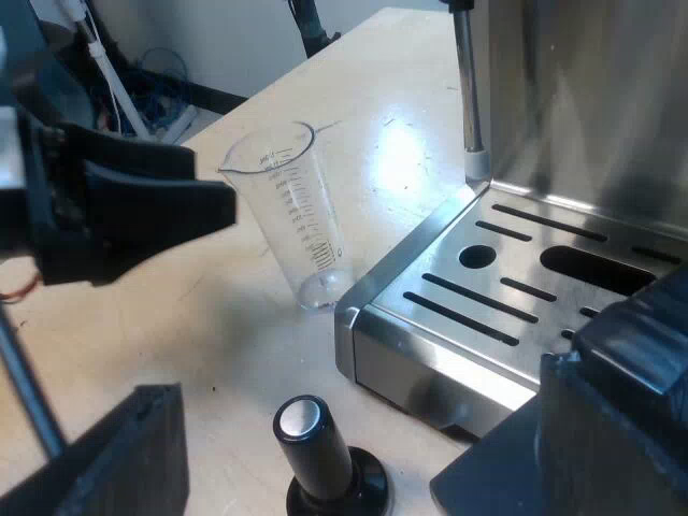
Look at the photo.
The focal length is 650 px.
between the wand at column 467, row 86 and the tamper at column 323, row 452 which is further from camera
wand
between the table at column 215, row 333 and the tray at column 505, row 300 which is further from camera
table
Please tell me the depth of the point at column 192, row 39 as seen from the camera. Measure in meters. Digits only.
2.173
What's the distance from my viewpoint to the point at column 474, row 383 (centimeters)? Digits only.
28.5
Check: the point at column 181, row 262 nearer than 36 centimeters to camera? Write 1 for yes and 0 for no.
0
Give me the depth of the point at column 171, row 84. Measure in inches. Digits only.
97.6
